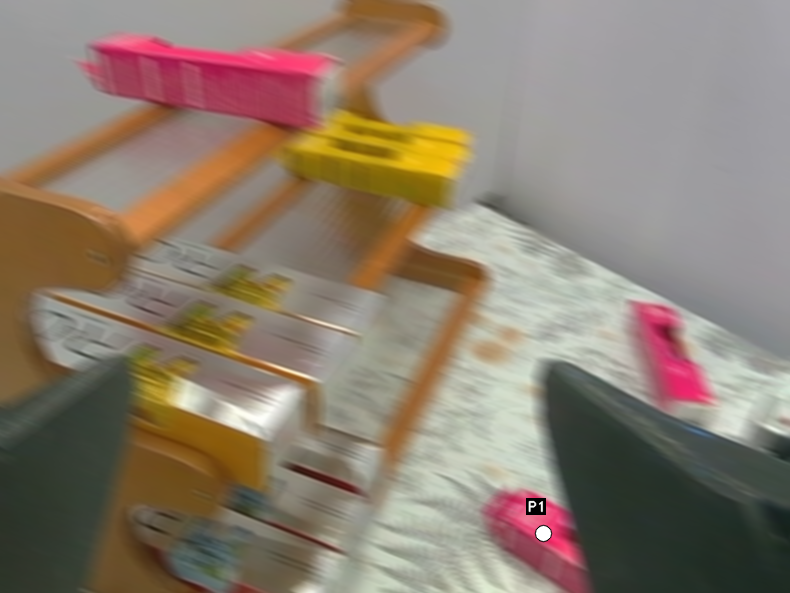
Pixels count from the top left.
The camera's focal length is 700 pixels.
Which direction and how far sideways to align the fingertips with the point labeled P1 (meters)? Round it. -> 0.15 right
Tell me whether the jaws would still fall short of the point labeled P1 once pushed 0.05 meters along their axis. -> yes
